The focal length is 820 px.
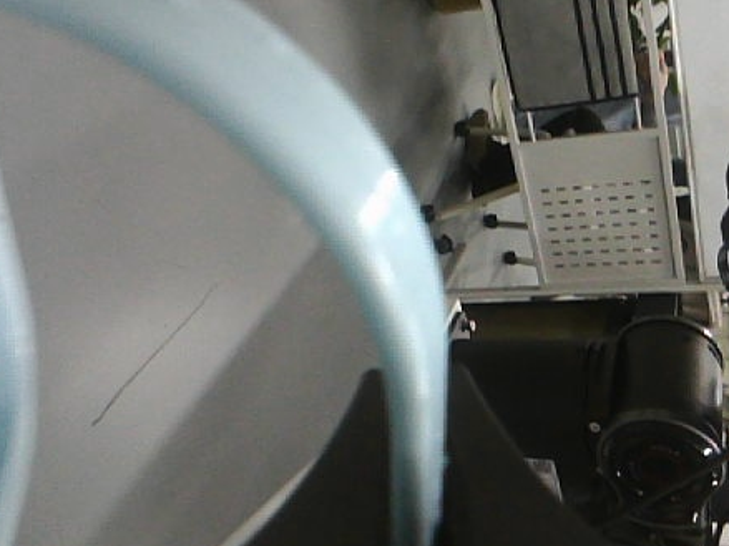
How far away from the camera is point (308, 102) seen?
8.1cm

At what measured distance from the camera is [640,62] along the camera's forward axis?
75.67 inches

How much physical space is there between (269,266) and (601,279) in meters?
1.037

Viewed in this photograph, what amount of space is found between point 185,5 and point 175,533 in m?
1.479

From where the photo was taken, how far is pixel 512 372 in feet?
1.924

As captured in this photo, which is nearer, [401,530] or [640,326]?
[401,530]

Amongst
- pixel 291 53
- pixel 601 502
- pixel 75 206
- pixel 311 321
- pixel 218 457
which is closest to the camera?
pixel 291 53

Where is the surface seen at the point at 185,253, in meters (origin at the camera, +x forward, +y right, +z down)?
(1.486, -0.319, -0.036)

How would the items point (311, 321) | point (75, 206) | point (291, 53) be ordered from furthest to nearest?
point (311, 321) > point (75, 206) > point (291, 53)

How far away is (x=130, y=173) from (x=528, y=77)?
1.090 meters

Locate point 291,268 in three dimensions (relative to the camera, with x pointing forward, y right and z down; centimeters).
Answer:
(177.4, -15.7, -1.0)

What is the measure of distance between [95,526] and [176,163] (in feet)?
1.991

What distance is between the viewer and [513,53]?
201.2cm

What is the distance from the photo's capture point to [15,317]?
25.4 centimetres

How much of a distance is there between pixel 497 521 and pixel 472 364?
0.563 metres

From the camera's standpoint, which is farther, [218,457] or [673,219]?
[673,219]

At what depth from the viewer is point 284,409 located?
5.678 feet

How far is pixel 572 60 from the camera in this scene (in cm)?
196.0

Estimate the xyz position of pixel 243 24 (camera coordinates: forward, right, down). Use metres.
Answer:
(0.082, -0.012, -0.025)

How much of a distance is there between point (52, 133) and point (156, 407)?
0.485 m

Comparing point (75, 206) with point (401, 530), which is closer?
point (401, 530)

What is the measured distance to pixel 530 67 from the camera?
6.611ft

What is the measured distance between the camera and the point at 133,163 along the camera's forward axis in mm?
1379
